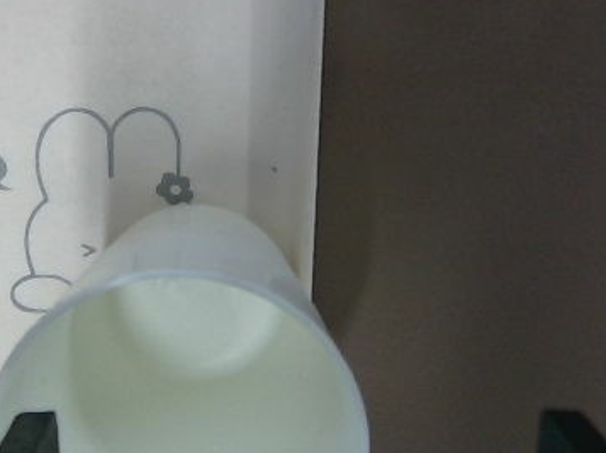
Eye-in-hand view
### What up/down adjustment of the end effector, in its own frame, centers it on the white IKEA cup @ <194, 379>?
Move the gripper 2.4 centimeters down.

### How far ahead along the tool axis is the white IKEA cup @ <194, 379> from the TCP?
Estimated 8.1 centimeters.

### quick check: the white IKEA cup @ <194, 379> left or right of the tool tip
Left, no doubt.

